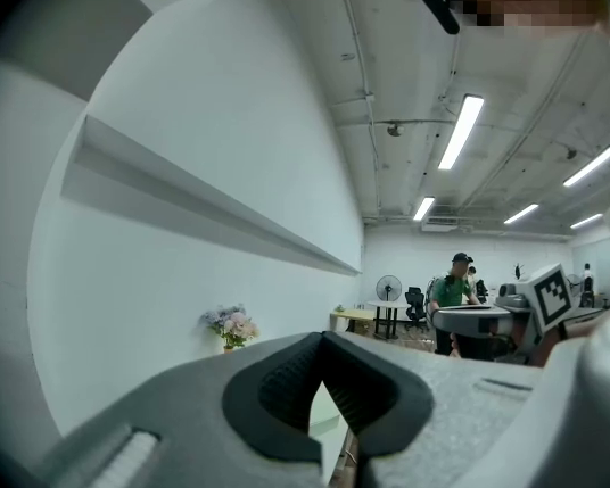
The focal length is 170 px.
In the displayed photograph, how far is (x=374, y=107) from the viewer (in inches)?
65.15

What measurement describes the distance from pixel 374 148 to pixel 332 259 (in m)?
1.629

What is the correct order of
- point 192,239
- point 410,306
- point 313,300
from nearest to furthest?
point 192,239 < point 313,300 < point 410,306

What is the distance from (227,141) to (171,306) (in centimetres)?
62.1

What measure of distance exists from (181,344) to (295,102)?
145.7 centimetres

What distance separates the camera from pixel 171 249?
53.8 cm

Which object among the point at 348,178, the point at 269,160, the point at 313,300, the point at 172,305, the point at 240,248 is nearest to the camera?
the point at 172,305

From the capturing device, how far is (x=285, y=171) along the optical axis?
924 millimetres

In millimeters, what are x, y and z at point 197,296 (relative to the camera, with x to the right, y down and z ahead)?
(-437, 206, 625)

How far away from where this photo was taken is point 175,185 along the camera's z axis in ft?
1.735

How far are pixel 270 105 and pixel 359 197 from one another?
3.366 m

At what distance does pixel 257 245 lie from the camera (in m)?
0.985

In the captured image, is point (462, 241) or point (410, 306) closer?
point (410, 306)

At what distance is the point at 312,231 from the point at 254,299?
64.0cm

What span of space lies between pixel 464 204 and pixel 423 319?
3.334 metres

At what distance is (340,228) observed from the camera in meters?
2.184

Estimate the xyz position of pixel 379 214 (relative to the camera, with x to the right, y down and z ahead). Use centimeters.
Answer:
(205.1, -83.9, 446.0)

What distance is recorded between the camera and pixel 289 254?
4.319 ft

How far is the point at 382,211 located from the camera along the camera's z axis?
14.733 feet

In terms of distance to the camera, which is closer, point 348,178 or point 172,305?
point 172,305

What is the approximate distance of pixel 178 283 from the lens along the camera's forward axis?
1.820ft

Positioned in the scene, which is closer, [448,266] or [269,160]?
[269,160]

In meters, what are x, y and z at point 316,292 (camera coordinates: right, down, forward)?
(0.127, 0.542, 1.846)
